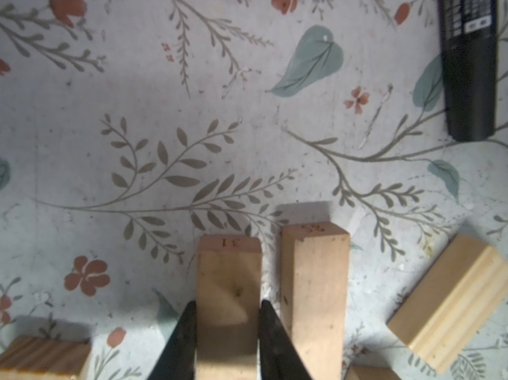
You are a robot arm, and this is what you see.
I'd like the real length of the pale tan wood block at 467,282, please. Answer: The longest visible dimension of the pale tan wood block at 467,282 is 2.3 inches.
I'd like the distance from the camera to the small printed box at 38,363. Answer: The estimated depth of the small printed box at 38,363 from the camera is 3.4 inches.
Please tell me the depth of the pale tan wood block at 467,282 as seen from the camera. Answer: In camera coordinates, the pale tan wood block at 467,282 has a depth of 4.3 inches.
